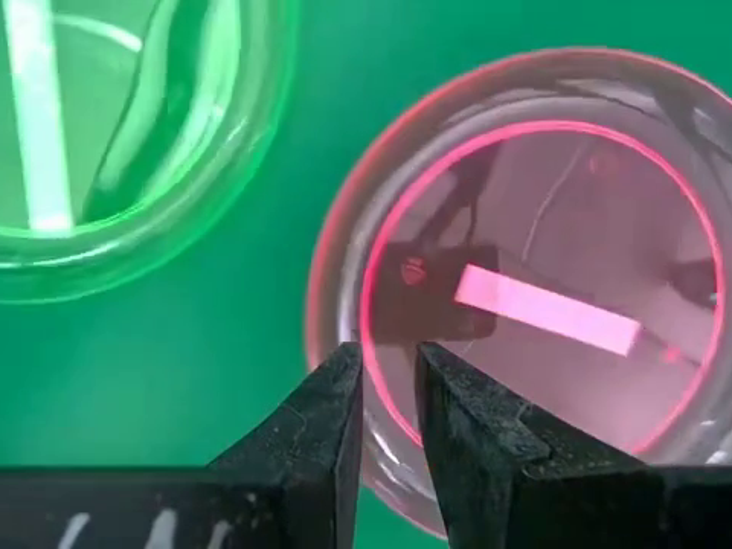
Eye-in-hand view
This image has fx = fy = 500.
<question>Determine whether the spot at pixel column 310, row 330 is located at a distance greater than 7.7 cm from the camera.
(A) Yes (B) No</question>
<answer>(A)</answer>
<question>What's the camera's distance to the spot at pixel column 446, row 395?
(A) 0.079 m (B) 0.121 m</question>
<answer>(A)</answer>
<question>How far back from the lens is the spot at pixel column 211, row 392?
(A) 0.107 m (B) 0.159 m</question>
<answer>(B)</answer>
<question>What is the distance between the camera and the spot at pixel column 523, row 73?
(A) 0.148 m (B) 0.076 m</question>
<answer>(A)</answer>
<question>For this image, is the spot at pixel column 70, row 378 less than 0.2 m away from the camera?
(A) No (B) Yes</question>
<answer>(B)</answer>
